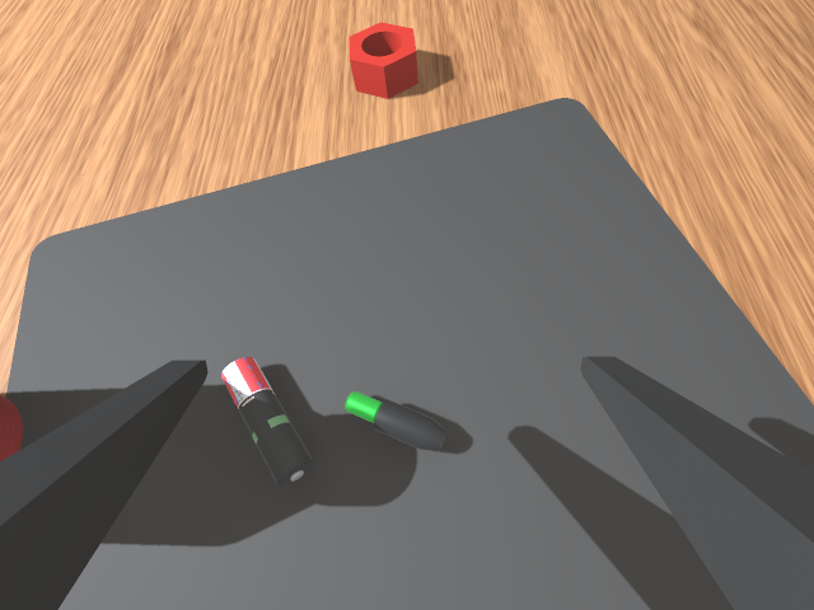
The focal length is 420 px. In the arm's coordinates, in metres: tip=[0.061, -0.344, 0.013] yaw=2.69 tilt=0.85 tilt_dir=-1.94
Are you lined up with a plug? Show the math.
Plug: at (398, 421)
Where the gripper would land, going straight down: (413, 421)
Offset right in the image ≈ -0.005 m
Offset up in the image ≈ 0.000 m
Image right, in the arm's axes = (cos(yaw), sin(yaw)) = (cos(2.69), sin(2.69)) = (-0.900, 0.436)
Image up, in the arm's axes = (-sin(yaw), cos(yaw)) = (-0.436, -0.900)
Move = offset right × image right + offset up × image up = -0.005 × (-0.900, 0.436) + 0.000 × (-0.436, -0.900) = (0.005, -0.002) m
Goal = tip + move = (0.061, -0.344) + (0.005, -0.002) = (0.066, -0.346) m
Distance to move = √(0.005² + (-0.002)²) = 0.005 m
Lined up (within 0.02 m)? 0.005 < 0.02, so yes
